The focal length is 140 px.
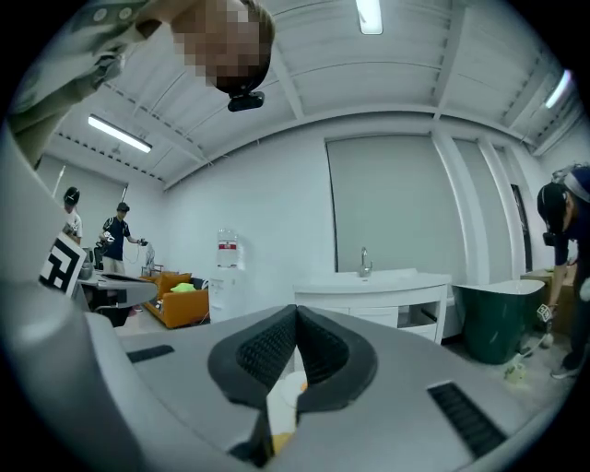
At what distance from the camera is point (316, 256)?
1.35m

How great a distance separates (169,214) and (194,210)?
1171 mm

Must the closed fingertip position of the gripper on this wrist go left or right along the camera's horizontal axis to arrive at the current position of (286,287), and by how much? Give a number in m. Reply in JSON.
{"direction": "left", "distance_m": 0.103}

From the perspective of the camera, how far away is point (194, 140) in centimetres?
175.1

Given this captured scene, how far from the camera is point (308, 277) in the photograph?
1333 millimetres

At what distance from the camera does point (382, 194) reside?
1328mm

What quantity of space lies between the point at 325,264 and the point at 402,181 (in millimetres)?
1274

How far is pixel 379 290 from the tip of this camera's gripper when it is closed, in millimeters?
779

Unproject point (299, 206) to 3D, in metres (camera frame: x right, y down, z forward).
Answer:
(0.024, -0.359, 1.488)

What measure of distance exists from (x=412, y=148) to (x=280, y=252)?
2.10 meters

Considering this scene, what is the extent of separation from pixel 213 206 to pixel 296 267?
1597 millimetres

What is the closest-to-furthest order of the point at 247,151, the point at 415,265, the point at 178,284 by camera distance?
1. the point at 415,265
2. the point at 178,284
3. the point at 247,151

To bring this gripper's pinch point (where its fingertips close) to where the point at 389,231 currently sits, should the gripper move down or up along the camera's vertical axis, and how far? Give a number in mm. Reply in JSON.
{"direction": "up", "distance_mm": 125}

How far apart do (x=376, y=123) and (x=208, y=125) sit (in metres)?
2.37

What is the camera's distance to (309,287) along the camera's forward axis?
2.589ft

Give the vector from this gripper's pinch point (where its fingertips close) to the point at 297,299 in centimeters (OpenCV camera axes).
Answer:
(0.9, 32.7, 72.9)

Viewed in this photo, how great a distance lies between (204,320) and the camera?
1.37m

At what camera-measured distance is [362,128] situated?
1420 mm

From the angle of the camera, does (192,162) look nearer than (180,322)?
No

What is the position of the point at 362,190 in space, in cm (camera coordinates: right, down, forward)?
(72.2, -53.4, 139.8)

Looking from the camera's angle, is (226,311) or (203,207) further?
(203,207)

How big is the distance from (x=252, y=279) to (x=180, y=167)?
299.7cm

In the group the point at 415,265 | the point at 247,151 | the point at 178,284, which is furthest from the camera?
the point at 247,151

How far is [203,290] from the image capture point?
150.4 centimetres

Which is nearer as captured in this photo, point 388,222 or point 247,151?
point 388,222

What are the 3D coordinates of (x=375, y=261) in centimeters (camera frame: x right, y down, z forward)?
(77.2, 22.0, 124.9)

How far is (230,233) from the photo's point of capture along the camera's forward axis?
1497mm
